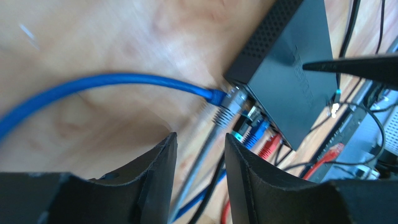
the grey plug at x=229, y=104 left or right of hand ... Right.
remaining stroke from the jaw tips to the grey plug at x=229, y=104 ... 2 cm.
